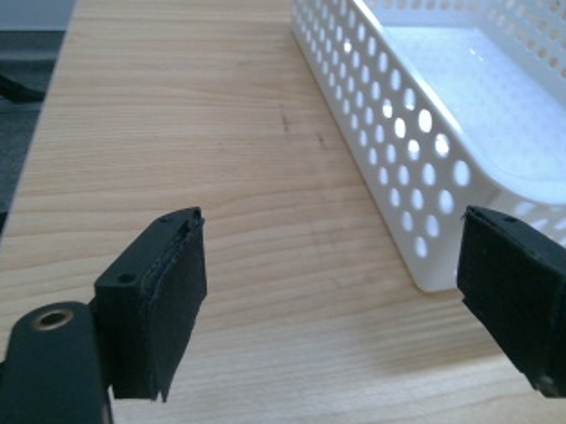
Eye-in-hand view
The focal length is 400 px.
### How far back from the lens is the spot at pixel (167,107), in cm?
25.6 cm.

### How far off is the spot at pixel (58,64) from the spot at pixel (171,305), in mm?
271 mm.

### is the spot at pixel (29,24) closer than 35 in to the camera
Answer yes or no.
No.

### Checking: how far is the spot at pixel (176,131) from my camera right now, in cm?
24.2 cm.

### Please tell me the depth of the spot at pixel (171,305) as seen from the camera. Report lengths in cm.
7.8 cm.

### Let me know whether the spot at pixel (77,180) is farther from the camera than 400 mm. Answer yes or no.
No.

